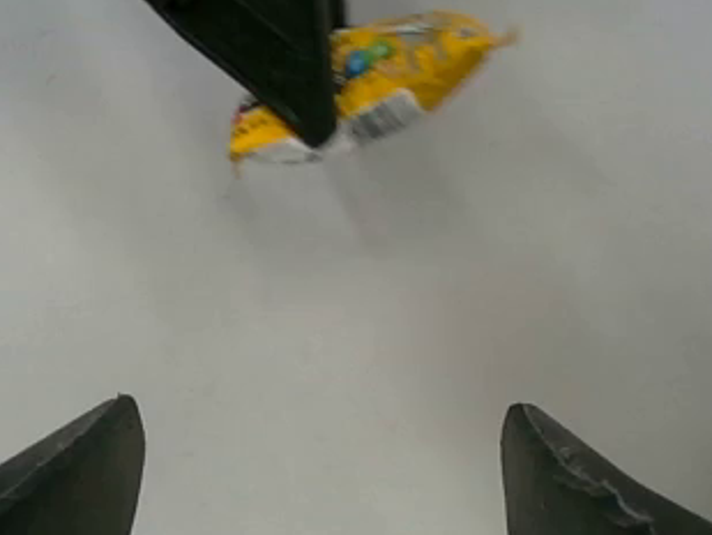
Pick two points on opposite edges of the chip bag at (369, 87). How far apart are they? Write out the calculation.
Actual span ≈ 4.4 cm
Endpoints: (346, 27), (387, 135)
Span in the image = sqrt((387 - 346)^2 + (135 - 27)^2) = 116 px
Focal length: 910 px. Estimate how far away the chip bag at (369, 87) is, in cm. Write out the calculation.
Distance = focal length * actual span / span in the image = 910 * 4.4 / 116 = 34.5 cm
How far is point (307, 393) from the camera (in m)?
0.465
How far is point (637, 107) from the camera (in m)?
0.495
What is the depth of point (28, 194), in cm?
52.3
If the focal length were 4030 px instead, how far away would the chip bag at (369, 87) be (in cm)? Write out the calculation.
Distance = focal length * actual span / span in the image = 4030 * 4.4 / 116 = 152.9 cm
